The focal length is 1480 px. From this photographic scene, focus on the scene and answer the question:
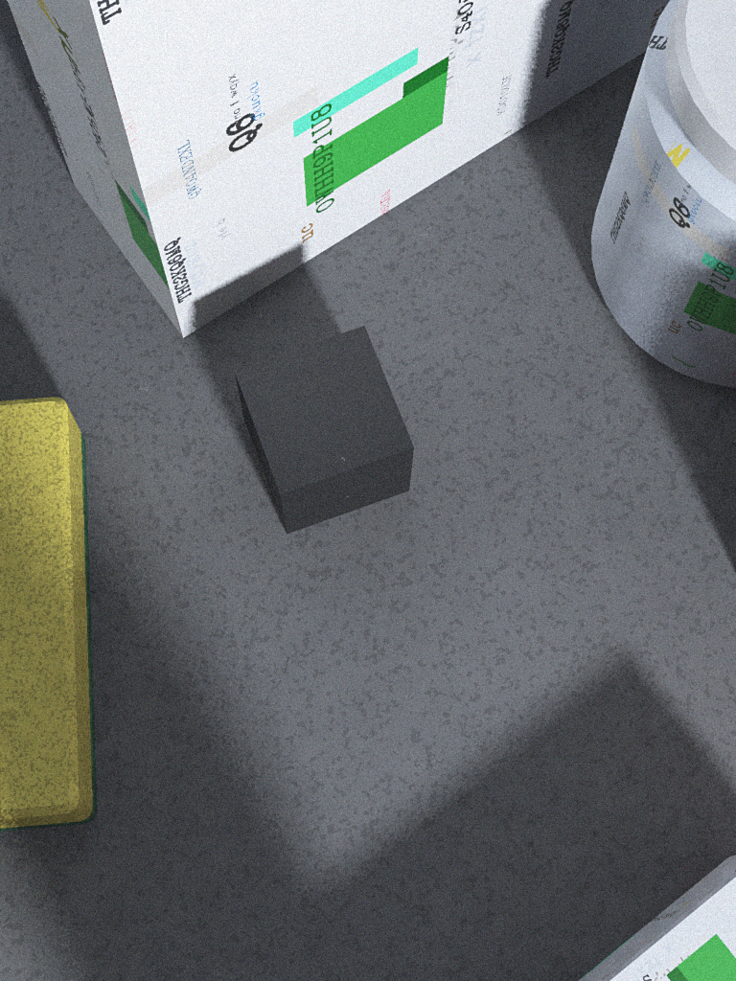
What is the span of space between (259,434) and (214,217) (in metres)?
0.056

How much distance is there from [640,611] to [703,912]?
8.9cm

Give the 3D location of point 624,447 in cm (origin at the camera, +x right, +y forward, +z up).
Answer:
(7.2, 41.4, 1.2)

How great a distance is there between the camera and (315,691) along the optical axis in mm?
392

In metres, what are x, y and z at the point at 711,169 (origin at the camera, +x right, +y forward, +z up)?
(0.078, 0.335, 0.073)

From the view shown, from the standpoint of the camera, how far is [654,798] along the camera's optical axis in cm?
38.4

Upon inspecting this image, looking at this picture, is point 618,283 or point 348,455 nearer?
point 348,455

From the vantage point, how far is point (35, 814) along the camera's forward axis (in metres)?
0.355

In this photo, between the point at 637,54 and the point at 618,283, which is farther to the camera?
the point at 637,54

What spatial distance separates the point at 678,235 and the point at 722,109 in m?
0.042

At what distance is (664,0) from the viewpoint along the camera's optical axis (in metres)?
0.430

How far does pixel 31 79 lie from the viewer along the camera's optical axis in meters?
0.449

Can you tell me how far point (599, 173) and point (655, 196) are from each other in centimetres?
8.7

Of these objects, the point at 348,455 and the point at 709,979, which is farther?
the point at 348,455

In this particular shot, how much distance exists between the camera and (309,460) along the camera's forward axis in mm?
374

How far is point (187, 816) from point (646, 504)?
15.0cm

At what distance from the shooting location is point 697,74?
324 mm

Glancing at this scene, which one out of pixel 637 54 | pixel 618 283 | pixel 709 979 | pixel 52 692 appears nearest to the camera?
pixel 709 979

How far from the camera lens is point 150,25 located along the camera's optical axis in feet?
0.959

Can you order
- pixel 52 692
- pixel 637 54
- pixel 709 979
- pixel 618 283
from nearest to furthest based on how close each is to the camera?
pixel 709 979 → pixel 52 692 → pixel 618 283 → pixel 637 54

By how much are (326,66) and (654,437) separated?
0.141 m

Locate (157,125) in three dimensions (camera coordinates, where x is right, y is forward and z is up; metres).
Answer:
(-0.046, 0.323, 0.080)

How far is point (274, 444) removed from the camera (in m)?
0.375
